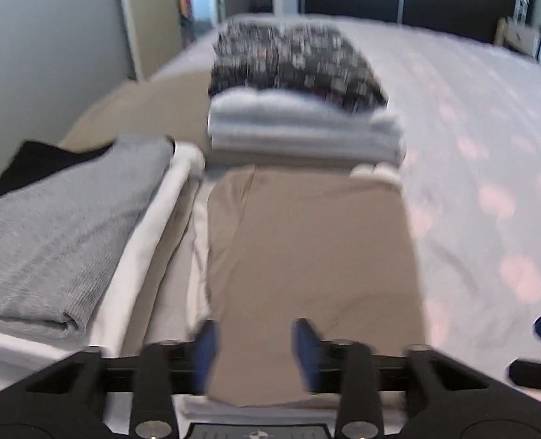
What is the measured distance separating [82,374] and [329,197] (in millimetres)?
342

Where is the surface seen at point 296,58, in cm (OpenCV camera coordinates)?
(3.6, -21.6, 43.3)

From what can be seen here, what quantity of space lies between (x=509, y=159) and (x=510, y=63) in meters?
1.00

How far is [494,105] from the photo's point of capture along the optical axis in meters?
0.76

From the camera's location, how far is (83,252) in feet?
0.80

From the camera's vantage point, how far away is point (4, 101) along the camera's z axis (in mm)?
1068

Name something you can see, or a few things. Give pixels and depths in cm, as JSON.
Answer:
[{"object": "tan garment", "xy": [312, 269], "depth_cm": 31.8}]

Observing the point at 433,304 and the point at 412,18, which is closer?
the point at 433,304

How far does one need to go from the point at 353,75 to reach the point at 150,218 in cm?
31.4

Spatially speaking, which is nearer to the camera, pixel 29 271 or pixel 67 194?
pixel 29 271

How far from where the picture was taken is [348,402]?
0.07 metres

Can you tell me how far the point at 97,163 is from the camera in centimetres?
35.4

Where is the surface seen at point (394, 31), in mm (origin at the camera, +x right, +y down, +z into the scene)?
(527, -799, 1264)

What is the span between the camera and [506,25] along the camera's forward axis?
5.606ft

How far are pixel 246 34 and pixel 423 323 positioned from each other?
47.5 centimetres

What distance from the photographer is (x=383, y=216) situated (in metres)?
0.37

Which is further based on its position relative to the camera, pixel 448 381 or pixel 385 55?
pixel 385 55

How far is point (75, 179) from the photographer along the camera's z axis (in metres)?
0.32
